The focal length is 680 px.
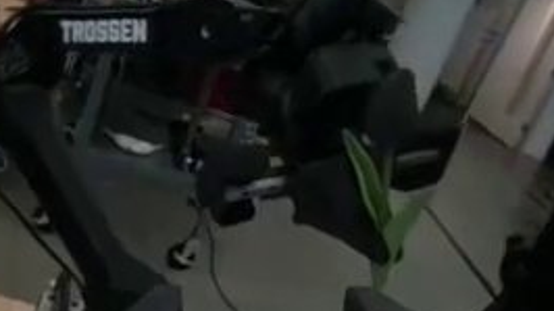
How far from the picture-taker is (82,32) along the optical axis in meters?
0.594

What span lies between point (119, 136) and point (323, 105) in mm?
2539

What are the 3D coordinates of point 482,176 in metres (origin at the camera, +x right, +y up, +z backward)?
(1.715, -0.186, -5.900)

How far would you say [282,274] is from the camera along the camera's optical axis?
3.221m

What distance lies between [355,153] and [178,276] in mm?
2458

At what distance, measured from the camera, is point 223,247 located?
10.680 ft

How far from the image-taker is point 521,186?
5.929 metres

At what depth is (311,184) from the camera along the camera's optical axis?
0.465 m

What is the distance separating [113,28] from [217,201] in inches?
8.25

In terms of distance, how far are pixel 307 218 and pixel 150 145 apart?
254.9cm

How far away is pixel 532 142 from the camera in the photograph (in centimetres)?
597.8

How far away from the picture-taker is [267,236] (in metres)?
3.571

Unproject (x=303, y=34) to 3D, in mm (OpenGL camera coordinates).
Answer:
(18, 89, -516)

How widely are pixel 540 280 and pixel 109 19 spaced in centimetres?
45.8

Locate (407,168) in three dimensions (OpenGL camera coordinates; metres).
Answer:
(0.095, -0.010, -0.516)

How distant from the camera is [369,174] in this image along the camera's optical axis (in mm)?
460

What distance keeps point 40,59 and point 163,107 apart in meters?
3.019

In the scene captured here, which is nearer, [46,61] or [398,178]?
[398,178]

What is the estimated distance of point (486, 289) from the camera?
13.459 feet
